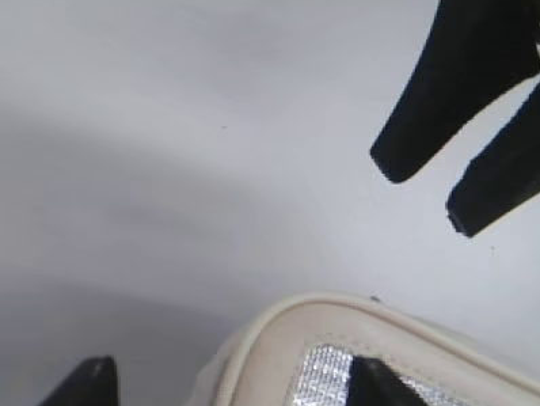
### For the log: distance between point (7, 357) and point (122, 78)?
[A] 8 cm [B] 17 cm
B

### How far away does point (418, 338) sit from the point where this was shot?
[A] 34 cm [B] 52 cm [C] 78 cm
A

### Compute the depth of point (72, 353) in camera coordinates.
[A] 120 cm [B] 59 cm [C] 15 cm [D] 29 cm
D

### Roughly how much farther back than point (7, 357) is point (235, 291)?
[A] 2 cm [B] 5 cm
B

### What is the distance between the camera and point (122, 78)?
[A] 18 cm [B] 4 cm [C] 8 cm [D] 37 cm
D

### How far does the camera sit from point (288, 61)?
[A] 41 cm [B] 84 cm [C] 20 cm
A

